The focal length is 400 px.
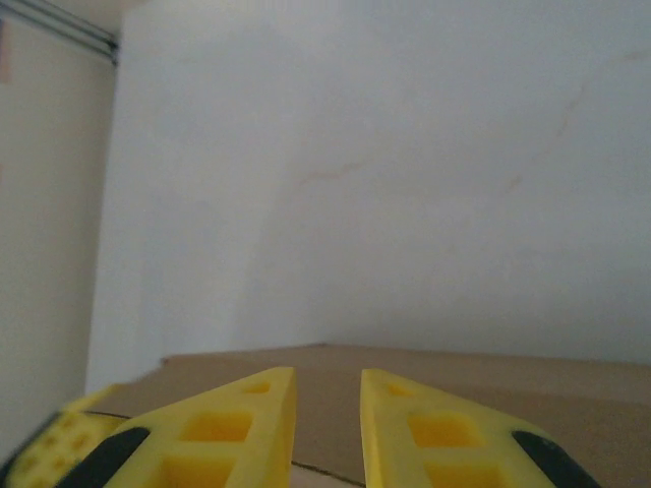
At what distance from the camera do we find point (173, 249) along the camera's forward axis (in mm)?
504

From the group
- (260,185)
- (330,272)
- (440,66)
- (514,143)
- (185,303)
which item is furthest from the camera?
(185,303)

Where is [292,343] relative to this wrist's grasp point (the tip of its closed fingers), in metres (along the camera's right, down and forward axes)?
(-0.031, 0.060, 0.284)

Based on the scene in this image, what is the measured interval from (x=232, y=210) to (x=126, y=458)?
401mm

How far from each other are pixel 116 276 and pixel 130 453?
59.4 cm

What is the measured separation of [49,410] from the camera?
2.099ft

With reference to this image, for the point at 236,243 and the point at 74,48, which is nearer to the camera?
the point at 236,243

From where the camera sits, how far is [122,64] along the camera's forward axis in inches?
24.49

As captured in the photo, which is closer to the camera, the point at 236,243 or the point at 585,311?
the point at 585,311

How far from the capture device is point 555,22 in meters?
0.267

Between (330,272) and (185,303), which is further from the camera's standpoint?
(185,303)

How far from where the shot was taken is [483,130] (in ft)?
0.951

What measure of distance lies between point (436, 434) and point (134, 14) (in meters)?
0.736

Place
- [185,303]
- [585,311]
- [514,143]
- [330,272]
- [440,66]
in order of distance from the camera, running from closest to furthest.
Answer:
[585,311] → [514,143] → [440,66] → [330,272] → [185,303]

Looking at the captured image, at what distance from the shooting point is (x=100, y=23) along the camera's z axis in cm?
66.2

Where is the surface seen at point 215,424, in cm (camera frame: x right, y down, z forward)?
(-2.0, 3.3, 7.2)

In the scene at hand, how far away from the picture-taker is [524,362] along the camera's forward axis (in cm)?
24.4

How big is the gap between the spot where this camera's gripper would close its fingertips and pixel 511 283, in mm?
218

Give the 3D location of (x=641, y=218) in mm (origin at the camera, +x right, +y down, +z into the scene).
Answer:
(187, -15, 232)

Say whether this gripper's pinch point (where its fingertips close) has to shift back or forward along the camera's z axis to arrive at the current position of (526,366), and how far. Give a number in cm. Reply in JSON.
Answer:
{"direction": "forward", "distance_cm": 13.8}

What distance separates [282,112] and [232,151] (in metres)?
0.080

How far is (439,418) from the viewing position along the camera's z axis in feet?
0.231

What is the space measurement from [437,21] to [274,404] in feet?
1.105

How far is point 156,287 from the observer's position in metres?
0.520

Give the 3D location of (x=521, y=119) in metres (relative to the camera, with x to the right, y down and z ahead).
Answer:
(0.137, -0.087, 0.276)

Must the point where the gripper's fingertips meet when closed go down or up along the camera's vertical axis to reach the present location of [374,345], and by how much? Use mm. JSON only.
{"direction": "down", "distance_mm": 49}

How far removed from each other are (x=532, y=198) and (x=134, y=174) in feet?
1.702
